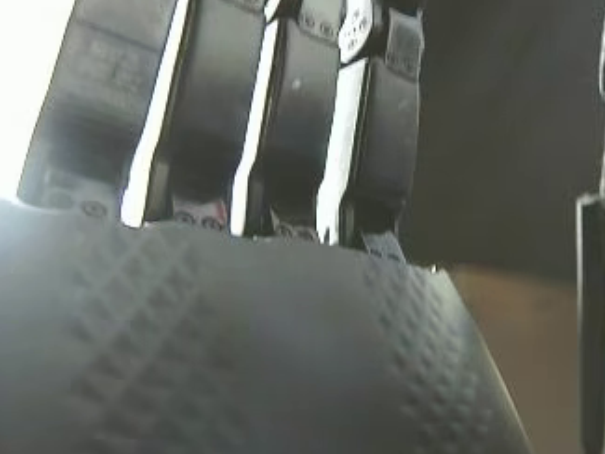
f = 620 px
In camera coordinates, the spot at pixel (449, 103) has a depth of 108.2 cm.
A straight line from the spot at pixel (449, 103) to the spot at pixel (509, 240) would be 37.6 cm long.
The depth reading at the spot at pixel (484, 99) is 107.7 cm.
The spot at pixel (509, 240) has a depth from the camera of 129.3 cm.
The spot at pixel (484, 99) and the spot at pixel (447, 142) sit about 10.6 cm from each other.
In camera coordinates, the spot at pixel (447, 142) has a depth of 113.4 cm.
